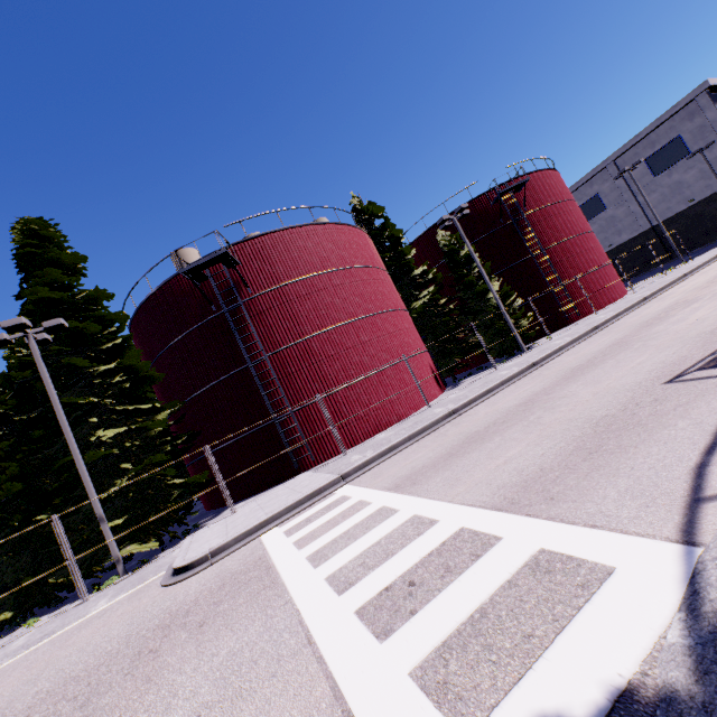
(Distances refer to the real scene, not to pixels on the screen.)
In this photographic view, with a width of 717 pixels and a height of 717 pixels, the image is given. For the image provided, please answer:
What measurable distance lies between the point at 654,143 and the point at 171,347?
190ft

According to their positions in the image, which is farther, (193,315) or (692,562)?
(193,315)

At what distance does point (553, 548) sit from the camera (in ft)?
12.4

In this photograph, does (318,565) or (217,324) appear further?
(217,324)

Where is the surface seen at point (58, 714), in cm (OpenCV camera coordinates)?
(-455, 540, 544)

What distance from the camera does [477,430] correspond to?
395 inches

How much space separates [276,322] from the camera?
1847 centimetres

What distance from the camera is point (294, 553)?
24.2ft

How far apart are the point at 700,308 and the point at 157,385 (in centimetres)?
2544

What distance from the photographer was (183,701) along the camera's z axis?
4250mm

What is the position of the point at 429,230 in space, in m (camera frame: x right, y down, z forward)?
(5.99, -10.80, 30.19)

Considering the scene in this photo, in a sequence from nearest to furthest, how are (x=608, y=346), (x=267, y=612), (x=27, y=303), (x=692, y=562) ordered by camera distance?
(x=692, y=562) < (x=267, y=612) < (x=608, y=346) < (x=27, y=303)

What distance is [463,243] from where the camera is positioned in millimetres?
26469

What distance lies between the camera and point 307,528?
8.70m

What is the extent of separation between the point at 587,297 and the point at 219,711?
2898 centimetres

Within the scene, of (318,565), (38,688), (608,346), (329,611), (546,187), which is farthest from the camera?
(546,187)

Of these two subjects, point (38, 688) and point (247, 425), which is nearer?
point (38, 688)

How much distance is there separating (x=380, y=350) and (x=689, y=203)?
48019mm

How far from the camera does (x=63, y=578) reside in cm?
1318

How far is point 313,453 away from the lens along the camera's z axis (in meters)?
17.8

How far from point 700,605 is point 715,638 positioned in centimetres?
28

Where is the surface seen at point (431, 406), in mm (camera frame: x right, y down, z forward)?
(3915, 2540, 19125)

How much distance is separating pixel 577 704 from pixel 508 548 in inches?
76.0
